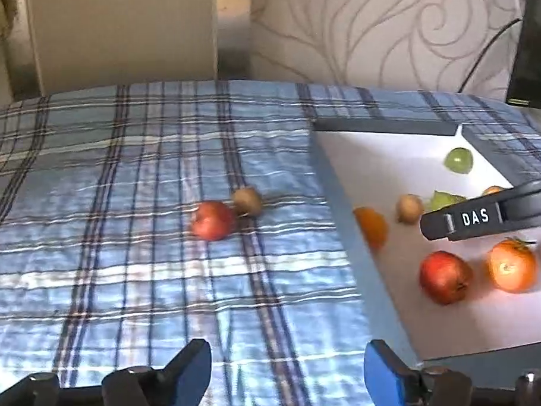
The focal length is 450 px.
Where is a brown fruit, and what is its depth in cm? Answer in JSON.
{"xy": [248, 203], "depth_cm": 35.0}
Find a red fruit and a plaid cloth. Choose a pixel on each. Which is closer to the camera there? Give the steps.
Red fruit: pixel (446, 276), depth ≈ 26.6 cm
Plaid cloth: pixel (30, 241), depth ≈ 32.5 cm
Comparison: 26.6 < 32.5
Answer: red fruit
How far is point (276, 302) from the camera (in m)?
0.286
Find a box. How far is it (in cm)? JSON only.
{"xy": [496, 335], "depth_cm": 25.9}
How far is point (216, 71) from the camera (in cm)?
62.8
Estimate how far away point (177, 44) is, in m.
0.597
